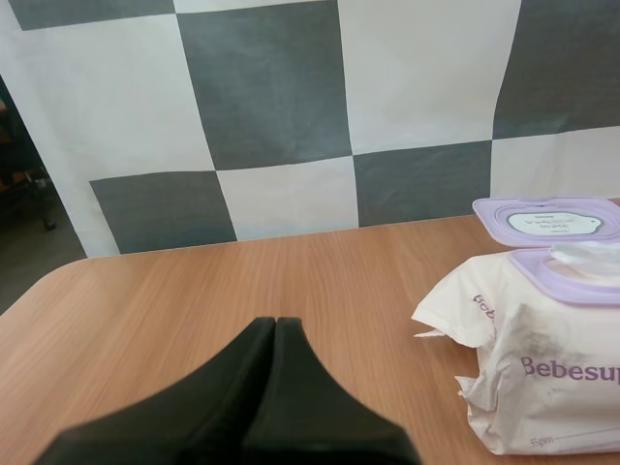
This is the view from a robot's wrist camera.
What's the camera depth reading for the pack at pixel [542, 358]? Use a full sentence.
From the lens, the pack at pixel [542, 358] is about 0.182 m away.
What's the depth to the point at [516, 219]? Use a full sentence.
Relative to the camera, the point at [516, 219] sits at a depth of 0.284 m.
Length of the straight line joining the pack at pixel [542, 358] and the point at [515, 71]? Use a full sentence.
The distance separating the pack at pixel [542, 358] and the point at [515, 71] is roughly 0.293 m.
Compute the norm of the vector from the point at [516, 219] to the point at [428, 369]. Use a full sentence.
In the real scene, the point at [516, 219] and the point at [428, 369] are separated by 0.131 m, point to point.
the point at [7, 199] further than 2 m from cam
Yep.
Give me the range from the camera to the point at [515, 71]. Use a full sentence.
Seen from the camera, the point at [515, 71] lies at a depth of 0.361 m.
Range to the point at [101, 352]? Use a full sentence.
Looking through the camera, the point at [101, 352] is about 0.323 m away.
What's the range from the camera to the point at [428, 369]? Use a full sentence.
The camera is separated from the point at [428, 369] by 0.266 m.
